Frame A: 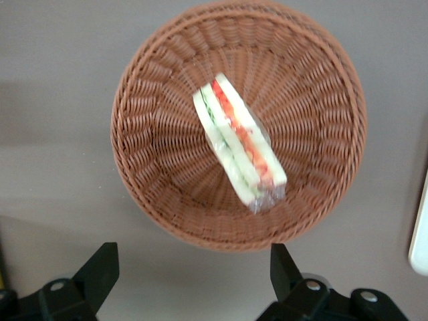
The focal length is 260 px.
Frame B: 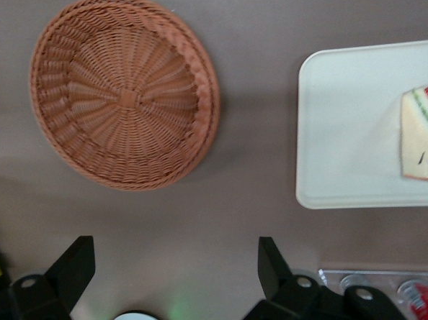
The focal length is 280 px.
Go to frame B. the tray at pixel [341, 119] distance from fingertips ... 380 millimetres
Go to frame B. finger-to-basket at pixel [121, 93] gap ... 342 millimetres
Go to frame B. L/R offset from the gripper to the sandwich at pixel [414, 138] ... 347 millimetres right
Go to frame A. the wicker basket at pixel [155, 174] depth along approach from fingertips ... 187 millimetres
